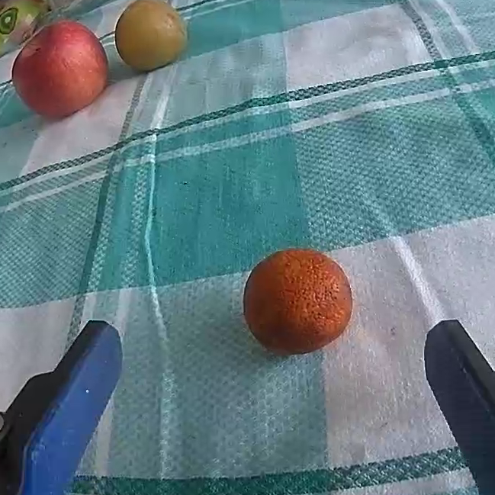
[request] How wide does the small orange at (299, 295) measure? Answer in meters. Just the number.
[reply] 0.031
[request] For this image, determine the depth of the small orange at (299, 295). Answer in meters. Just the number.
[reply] 0.127
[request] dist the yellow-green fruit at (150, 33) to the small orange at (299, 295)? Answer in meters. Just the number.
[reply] 0.221
